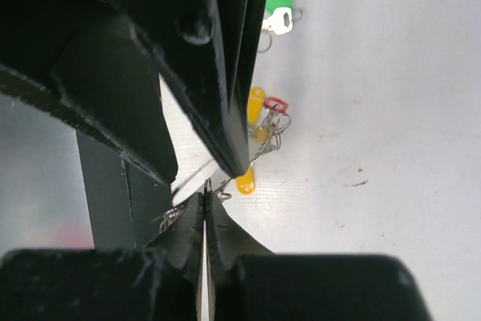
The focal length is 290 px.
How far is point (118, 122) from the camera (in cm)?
10.3
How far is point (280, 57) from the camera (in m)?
0.323
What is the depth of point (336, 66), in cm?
31.4
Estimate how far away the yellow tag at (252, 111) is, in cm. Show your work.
Actual span: about 4.4 cm
Edges: (250, 125), (258, 87)
Span in pixels = sqrt((258 - 250)^2 + (125 - 87)^2) = 39 px
Depth = focal length * actual span / span in pixels = 290 * 4.4 / 39 = 32.7 cm
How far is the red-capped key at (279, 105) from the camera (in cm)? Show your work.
Actual span: about 2.7 cm
Edges: (265, 100), (287, 109)
Span in pixels = sqrt((287 - 265)^2 + (109 - 100)^2) = 24 px
Depth = focal length * actual span / span in pixels = 290 * 2.7 / 24 = 32.6 cm
